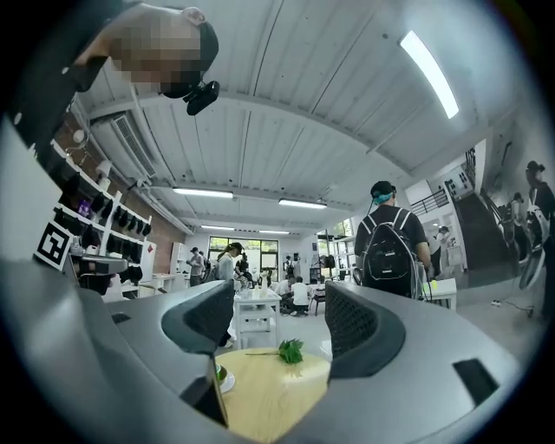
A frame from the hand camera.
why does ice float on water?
ice is less dense than liquid water because its molecules spread out when it freezes.
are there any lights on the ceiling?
yes, several long ones
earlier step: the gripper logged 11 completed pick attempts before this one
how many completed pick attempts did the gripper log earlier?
it logged 11 completed pick attempts.
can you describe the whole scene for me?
it's a wide fisheye view from a gripper in a bright, busy workshop-like room, with a leafy green item lying on a round pale wooden surface between the jaws. someone leans in at the upper left, a person with a backpack stands on the right, and more people are working further back. there's gear hung along the left wall and windows at the far end.
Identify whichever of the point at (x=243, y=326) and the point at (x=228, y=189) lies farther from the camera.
The point at (x=228, y=189)
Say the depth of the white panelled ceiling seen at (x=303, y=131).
About 1.59 m
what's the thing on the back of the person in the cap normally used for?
a backpack is normally used for carrying your things around hands-free.
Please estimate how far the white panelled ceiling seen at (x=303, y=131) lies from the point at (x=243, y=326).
About 3.37 m
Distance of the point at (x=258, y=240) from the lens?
About 4.78 m
